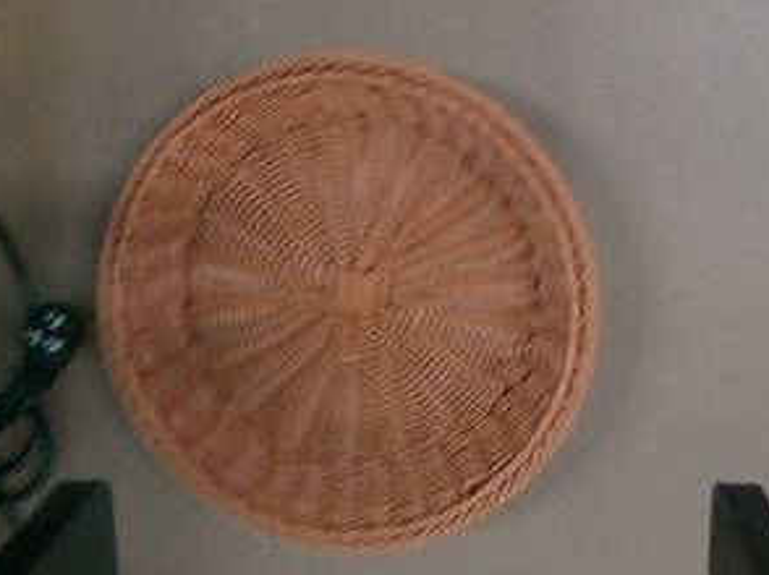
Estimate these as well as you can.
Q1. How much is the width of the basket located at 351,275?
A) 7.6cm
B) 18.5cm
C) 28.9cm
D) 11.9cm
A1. C

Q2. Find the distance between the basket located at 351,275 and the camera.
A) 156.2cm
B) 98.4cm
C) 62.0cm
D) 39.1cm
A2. C

